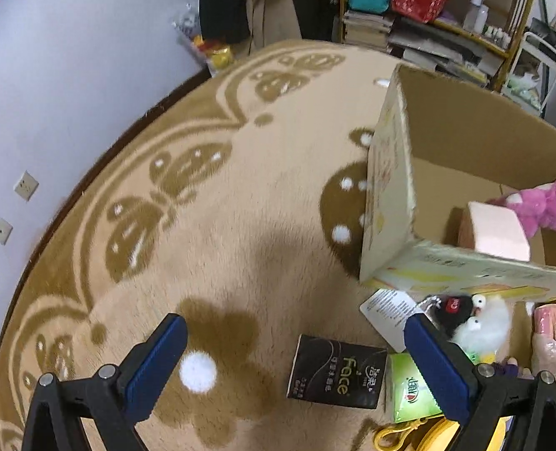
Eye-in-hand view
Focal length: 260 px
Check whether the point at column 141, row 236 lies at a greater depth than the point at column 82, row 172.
No
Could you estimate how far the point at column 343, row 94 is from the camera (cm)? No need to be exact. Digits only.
31
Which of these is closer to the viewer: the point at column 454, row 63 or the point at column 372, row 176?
point at column 372, row 176
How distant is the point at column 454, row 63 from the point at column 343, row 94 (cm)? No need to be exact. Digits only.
86
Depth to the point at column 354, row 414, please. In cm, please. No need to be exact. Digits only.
15
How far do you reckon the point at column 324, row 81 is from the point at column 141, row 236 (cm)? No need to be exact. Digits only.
32
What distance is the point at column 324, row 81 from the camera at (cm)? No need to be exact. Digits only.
34
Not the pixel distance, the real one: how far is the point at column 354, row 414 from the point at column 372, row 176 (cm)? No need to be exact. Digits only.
19
